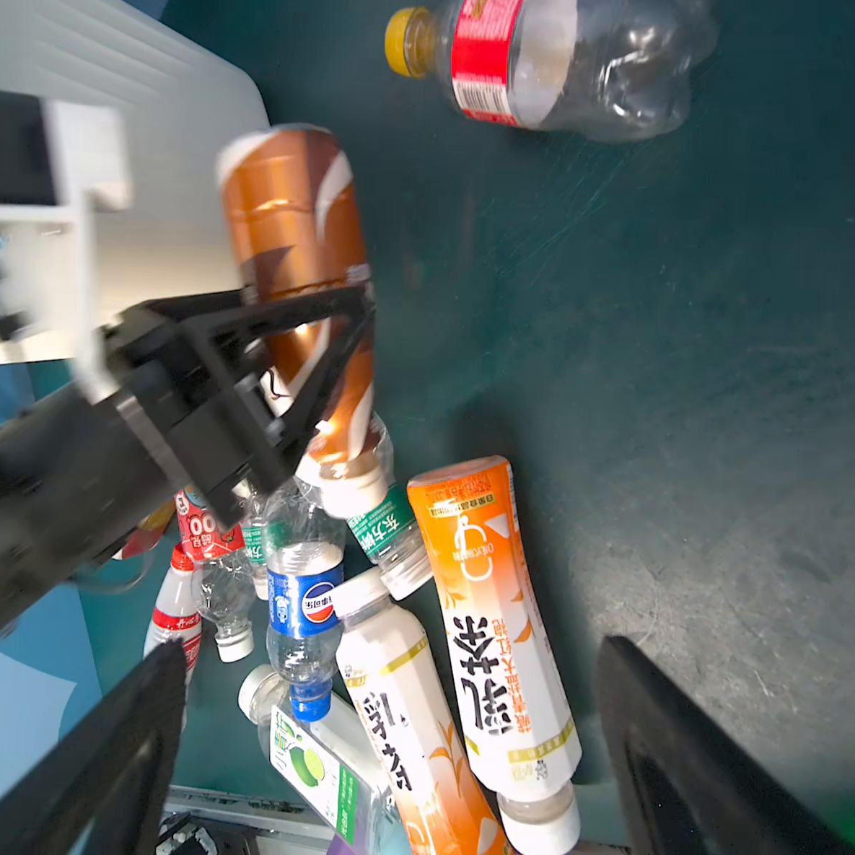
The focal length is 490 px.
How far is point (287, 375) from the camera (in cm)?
20.2
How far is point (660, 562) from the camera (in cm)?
24.2
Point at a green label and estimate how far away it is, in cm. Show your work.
Pixel: (299, 757)
Endpoints: (270, 726), (356, 814)
Apparent size = √((356 - 270)² + (814 - 726)²) = 123 px
Physical size ≈ 9.0 cm
Depth = focal length · physical size / apparent size = 490 · 9.0 / 123 = 35.9 cm
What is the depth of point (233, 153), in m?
0.203
